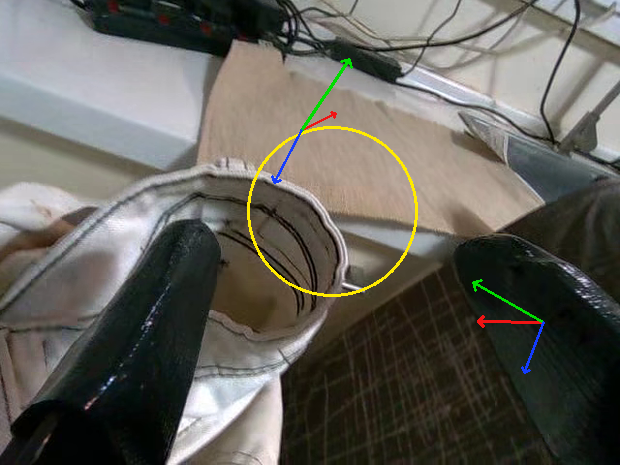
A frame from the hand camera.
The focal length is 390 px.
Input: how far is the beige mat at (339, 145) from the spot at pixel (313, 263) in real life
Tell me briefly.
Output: Just about 0.26 metres.
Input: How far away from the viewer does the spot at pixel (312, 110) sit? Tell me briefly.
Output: About 0.44 metres from the camera.
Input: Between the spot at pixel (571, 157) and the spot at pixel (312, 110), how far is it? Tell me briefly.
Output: Around 0.67 metres.
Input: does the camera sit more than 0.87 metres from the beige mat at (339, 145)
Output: No
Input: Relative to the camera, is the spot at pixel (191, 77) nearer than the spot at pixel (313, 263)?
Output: No
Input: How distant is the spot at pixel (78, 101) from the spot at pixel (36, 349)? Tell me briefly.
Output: Estimated: 0.23 metres.
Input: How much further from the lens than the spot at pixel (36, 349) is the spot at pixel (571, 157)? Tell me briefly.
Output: 0.69 metres, approximately.
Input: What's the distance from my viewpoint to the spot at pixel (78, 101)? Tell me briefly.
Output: Somewhere near 0.29 metres.
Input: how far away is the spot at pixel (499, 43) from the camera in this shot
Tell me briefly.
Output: That's 0.74 metres.
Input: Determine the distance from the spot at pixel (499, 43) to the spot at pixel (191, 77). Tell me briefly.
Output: Looks like 0.63 metres.
